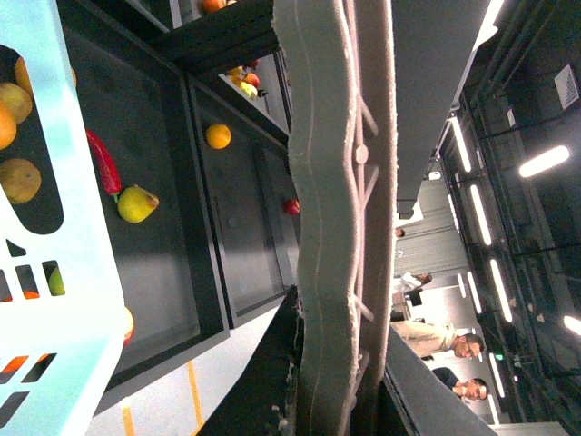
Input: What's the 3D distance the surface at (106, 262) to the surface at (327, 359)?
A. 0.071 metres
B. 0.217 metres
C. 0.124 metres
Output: B
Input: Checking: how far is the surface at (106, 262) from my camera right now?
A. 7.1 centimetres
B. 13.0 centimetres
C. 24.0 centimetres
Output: C
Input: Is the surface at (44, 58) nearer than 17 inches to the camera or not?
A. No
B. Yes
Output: B
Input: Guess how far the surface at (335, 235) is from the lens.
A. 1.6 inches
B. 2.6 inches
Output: B
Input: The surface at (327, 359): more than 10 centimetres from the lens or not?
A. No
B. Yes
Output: A
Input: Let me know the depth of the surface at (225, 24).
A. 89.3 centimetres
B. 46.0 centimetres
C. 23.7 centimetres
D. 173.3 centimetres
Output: A
